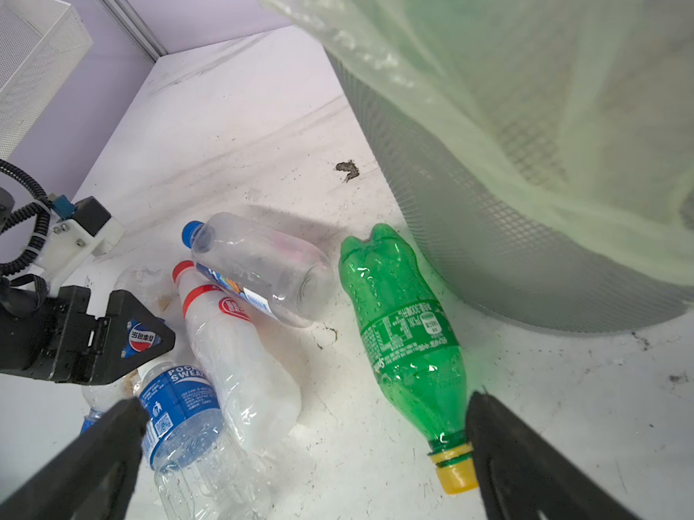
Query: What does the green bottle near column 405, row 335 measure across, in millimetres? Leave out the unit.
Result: 56
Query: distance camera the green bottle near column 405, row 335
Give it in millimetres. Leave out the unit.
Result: 217
